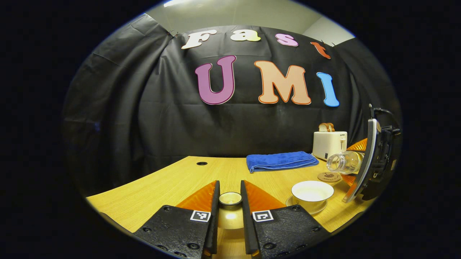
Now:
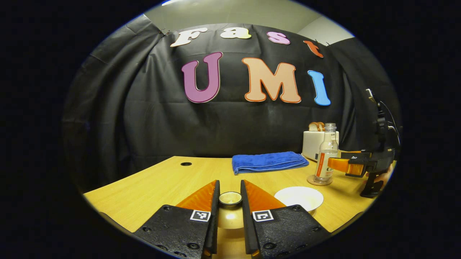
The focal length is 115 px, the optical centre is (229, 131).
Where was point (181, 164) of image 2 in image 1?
[197, 163]
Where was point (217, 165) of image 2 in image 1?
[233, 164]
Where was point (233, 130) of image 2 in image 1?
[247, 131]
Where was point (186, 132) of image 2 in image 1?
[201, 132]
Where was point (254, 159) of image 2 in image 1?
[267, 158]
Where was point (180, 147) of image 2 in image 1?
[196, 147]
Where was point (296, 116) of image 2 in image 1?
[307, 117]
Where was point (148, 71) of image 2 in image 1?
[161, 73]
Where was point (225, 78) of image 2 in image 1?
[239, 81]
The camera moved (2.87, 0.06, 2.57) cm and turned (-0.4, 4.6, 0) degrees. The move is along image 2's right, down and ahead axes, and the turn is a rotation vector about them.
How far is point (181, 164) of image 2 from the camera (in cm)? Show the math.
Match in image 1: (197, 163)
Lens distortion: too large to triangulate
Depth by eye ≈ 50.1 cm
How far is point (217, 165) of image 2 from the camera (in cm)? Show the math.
Match in image 1: (233, 164)
Lens distortion: too large to triangulate
Depth by eye ≈ 51.3 cm
